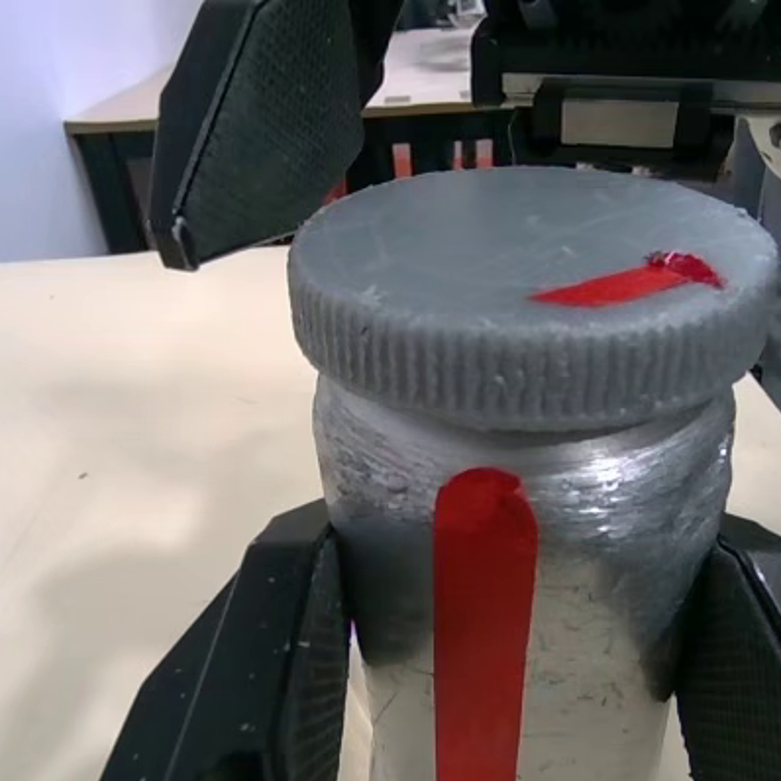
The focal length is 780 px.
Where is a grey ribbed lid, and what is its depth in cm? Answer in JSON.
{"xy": [418, 273], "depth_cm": 6.7}
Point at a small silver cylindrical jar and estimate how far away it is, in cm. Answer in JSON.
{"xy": [448, 342], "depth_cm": 6.0}
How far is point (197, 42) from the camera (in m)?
0.077
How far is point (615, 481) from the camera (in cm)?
6.6
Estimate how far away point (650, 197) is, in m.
0.084
